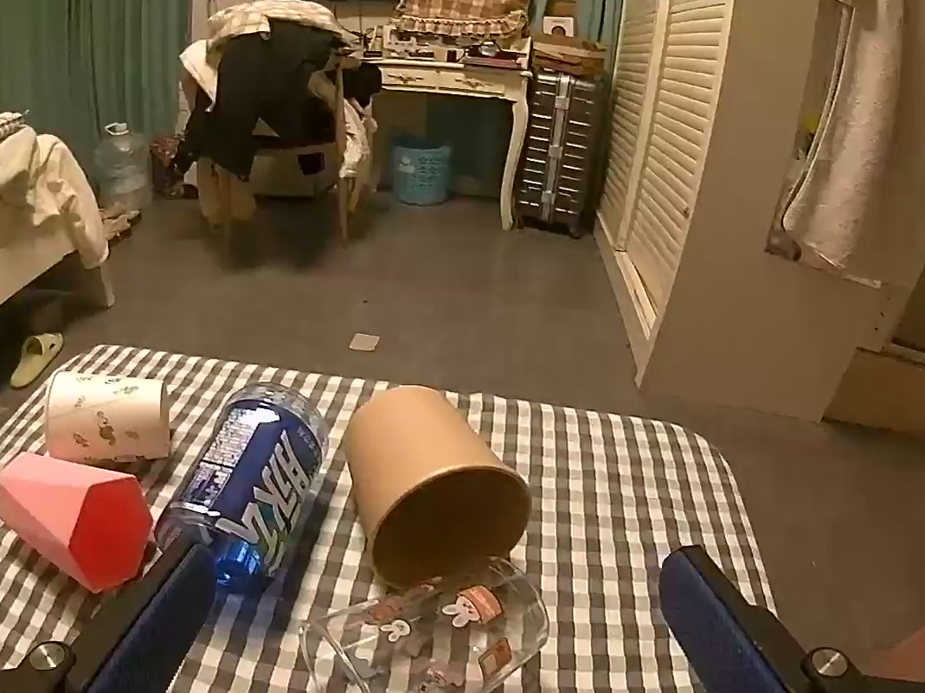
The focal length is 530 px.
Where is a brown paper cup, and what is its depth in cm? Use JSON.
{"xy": [438, 503], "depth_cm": 30.1}
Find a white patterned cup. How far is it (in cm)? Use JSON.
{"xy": [395, 666], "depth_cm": 17.7}
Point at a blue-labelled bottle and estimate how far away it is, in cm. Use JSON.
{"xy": [246, 498], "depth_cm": 23.8}
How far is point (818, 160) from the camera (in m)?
0.870
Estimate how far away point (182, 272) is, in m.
1.714
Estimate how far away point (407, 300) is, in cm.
163.1
